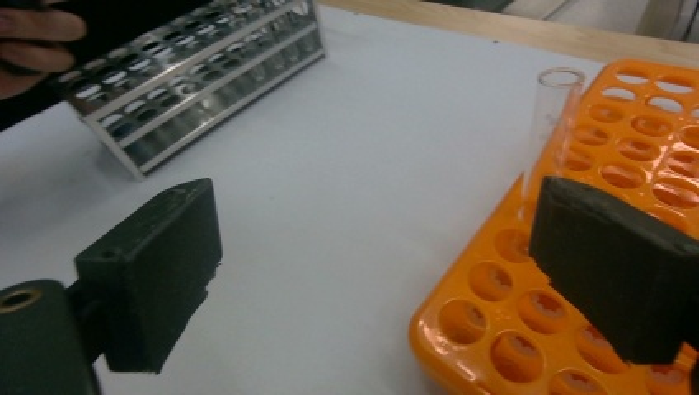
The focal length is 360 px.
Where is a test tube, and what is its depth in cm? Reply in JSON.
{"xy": [561, 79], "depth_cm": 13.5}
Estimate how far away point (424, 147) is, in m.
0.29
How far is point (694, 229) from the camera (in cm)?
15.4
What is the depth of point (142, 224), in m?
0.07
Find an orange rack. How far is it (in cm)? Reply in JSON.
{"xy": [503, 341], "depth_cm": 13.9}
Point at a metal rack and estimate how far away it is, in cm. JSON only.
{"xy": [154, 92], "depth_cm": 31.0}
